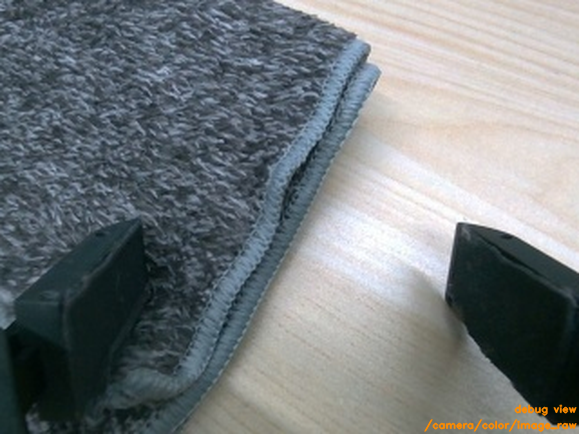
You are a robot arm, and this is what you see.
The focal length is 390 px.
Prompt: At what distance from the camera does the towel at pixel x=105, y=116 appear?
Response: Around 9.6 centimetres.

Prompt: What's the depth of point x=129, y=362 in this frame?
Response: I'd say 7.6 centimetres.

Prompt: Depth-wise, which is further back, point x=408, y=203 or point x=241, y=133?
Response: Point x=408, y=203, it's more distant.

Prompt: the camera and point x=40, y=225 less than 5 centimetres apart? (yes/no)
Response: no

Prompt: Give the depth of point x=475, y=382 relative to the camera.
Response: About 9.8 centimetres from the camera.

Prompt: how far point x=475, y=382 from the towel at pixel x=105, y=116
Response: That's roughly 11.2 centimetres.

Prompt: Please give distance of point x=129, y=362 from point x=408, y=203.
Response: Roughly 8.7 centimetres.

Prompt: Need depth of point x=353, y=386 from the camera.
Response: Estimated at 9.6 centimetres.

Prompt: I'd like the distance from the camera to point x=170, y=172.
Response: 9.1 centimetres, roughly.

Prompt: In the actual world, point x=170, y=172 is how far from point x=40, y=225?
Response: Best guess: 3.3 centimetres.

